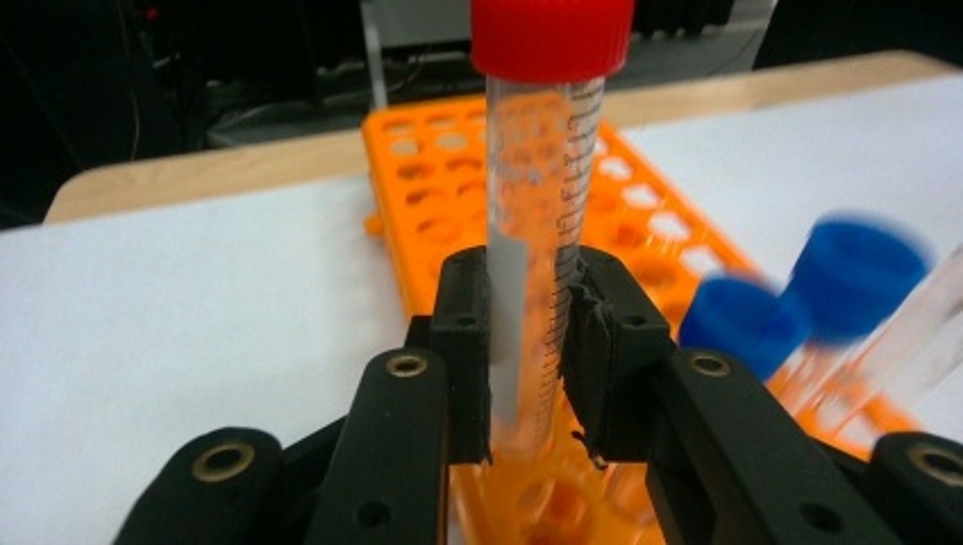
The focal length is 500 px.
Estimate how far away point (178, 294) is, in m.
0.233
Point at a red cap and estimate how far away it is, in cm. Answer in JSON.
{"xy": [543, 39], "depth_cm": 5.8}
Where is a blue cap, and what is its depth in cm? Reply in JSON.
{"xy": [743, 323], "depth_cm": 7.3}
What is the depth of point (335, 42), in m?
1.805
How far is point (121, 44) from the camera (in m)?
1.031
